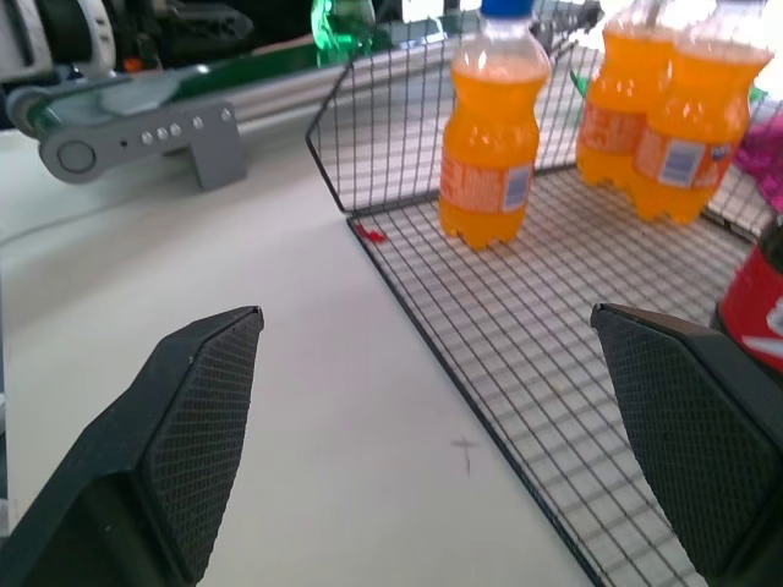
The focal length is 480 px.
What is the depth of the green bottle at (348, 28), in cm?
50.4
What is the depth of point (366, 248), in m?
0.34
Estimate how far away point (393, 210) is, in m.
0.39
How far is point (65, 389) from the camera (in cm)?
25.3
